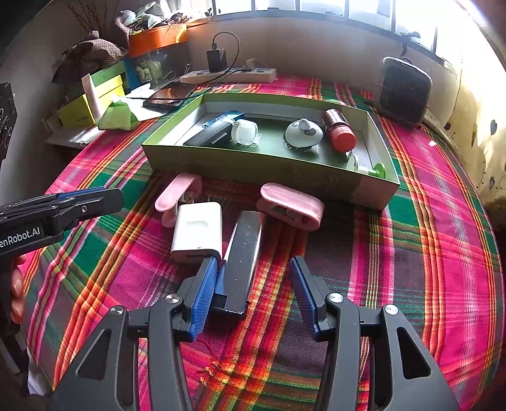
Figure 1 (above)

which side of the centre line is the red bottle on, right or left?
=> right
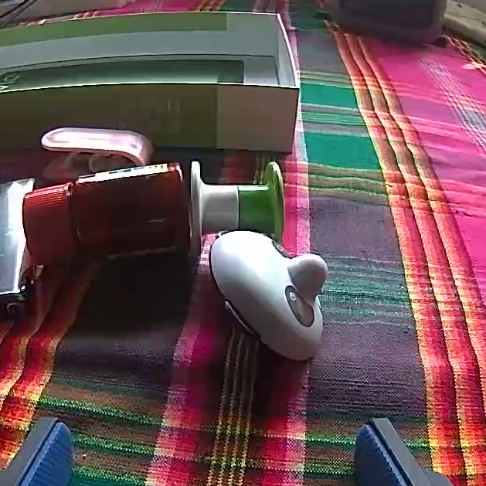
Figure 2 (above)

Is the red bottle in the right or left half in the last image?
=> left
